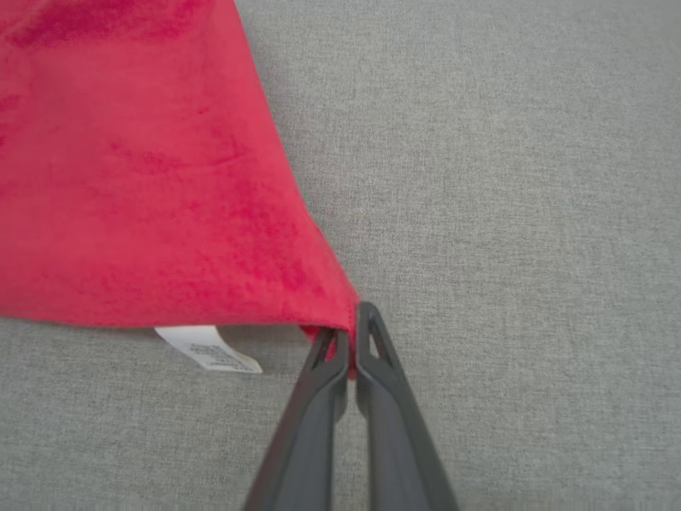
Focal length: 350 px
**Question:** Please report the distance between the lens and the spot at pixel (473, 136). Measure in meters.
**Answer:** ~0.193 meters.

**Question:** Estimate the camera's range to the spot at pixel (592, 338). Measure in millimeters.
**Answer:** ~148 millimeters.

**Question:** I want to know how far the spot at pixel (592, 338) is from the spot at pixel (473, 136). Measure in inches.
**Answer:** ~4.6 inches.

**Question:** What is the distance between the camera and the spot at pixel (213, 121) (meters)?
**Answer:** ~0.180 meters.

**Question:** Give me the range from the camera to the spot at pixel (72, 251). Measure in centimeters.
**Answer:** ~15.2 centimeters.

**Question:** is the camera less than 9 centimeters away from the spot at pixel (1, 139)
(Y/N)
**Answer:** N.

